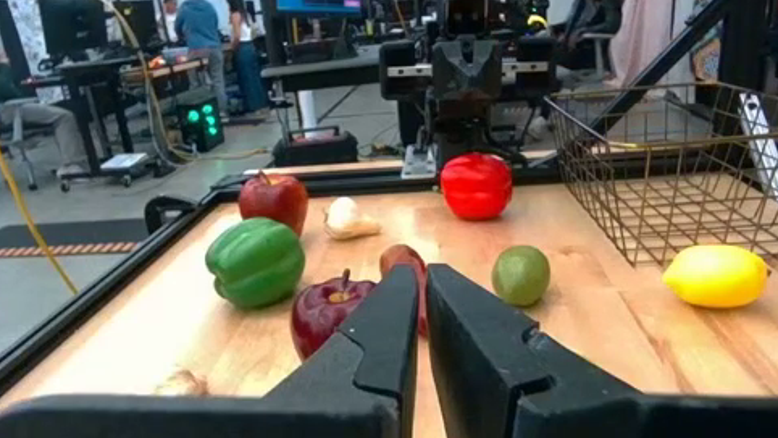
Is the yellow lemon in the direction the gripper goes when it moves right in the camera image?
Yes
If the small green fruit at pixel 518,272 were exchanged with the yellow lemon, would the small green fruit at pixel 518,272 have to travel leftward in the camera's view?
No
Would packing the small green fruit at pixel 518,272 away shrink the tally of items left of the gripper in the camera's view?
No
